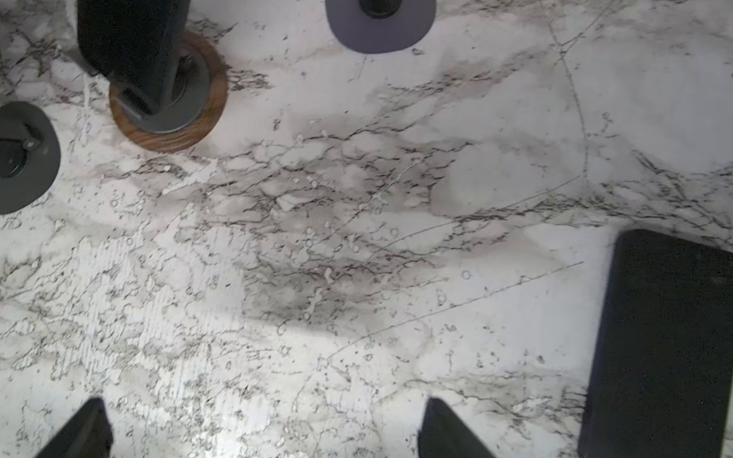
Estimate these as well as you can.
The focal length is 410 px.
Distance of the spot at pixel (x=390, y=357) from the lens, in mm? 297 millimeters from the camera.
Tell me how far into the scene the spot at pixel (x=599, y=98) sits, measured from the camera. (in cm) The spot at pixel (x=599, y=98) sits about 33.2 centimeters away.
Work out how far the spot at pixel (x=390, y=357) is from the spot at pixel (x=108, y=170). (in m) roughly 0.248 meters
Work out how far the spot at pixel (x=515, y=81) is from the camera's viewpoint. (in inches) Maybe 12.9 inches.
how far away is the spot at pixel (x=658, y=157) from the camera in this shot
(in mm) Roughly 333 millimeters from the viewpoint.
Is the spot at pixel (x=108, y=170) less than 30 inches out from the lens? Yes.
